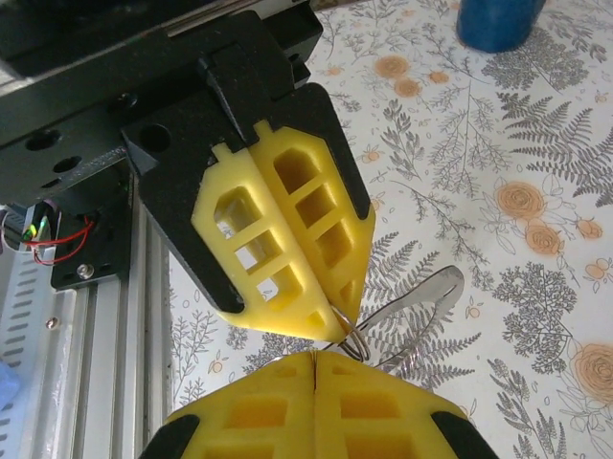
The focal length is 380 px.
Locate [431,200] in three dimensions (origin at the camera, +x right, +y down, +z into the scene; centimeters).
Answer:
(11.2, -2.6, 34.1)

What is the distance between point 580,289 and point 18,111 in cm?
34.9

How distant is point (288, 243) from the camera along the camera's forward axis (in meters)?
0.094

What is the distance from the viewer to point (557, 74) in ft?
1.315

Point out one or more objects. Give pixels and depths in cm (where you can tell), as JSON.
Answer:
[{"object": "silvery key", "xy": [421, 298], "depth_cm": 29.4}, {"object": "small metal ring", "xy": [351, 337]}, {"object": "blue mug", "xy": [493, 19], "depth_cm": 39.1}]

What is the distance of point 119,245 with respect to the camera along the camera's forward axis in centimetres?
34.6

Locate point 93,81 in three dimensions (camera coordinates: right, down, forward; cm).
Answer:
(-4.2, -2.8, 7.1)

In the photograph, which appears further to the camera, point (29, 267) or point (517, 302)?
point (29, 267)

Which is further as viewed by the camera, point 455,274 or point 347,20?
point 347,20

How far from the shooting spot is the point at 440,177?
353 millimetres

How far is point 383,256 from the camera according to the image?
0.320 m

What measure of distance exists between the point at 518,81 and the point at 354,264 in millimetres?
403

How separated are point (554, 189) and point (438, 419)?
13.46 inches

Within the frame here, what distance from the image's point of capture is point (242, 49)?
0.085m

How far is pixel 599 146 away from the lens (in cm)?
34.8

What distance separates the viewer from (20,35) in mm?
70

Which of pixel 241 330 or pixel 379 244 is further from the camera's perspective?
pixel 379 244

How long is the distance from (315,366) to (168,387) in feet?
0.838
